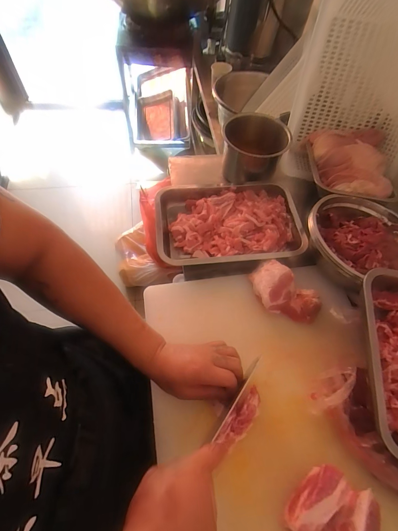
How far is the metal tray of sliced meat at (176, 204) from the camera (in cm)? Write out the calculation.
Edge pixels: (155, 227), (301, 222)
True size: about 32.7 cm
Size in the image = sqrt((301 - 155)^2 + (227 - 222)^2) = 146 px
Focal length: about 280 px
Distance = focal length * true size / size in the image = 280 * 32.7 / 146 = 62.7 cm
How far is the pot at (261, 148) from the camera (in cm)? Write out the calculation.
Edge pixels: (257, 113), (257, 182)
True size: about 16.9 cm
Size in the image = 182 - 113 = 69 px
Distance = focal length * true size / size in the image = 280 * 16.9 / 69 = 68.6 cm
